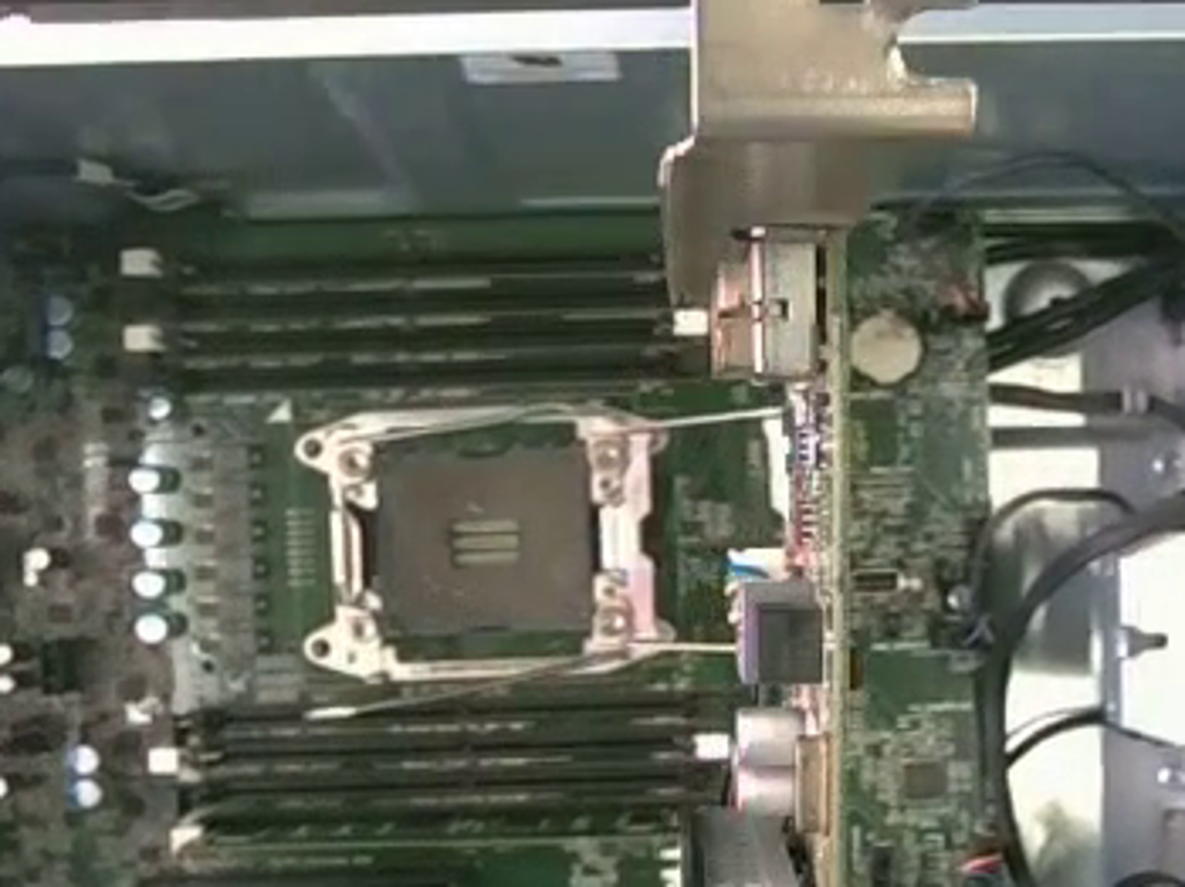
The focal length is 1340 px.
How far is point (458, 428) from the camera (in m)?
0.369
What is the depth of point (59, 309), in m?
0.362
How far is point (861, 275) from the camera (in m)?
0.376
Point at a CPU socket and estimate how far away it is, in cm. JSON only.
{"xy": [485, 523], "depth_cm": 37.3}
